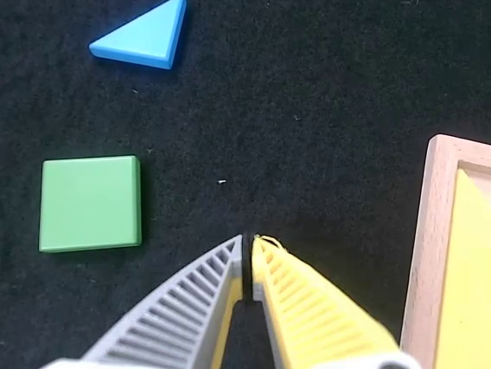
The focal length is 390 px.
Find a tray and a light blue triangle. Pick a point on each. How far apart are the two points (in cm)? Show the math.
Tray: at (426, 262), depth ≈ 16.1 cm
Light blue triangle: at (143, 36), depth ≈ 17.1 cm
Offset across the image ≈ 15.2 cm
Depth offset = 17.1 - 16.1 = 1.0 cm
Total distance = √(offset across the image² + depth offset²) = √(15.2² + 1.0²) = 15.2 cm
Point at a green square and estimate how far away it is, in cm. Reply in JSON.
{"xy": [90, 203], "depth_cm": 15.1}
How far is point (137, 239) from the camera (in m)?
0.151
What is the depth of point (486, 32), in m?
0.188
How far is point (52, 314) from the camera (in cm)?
14.9
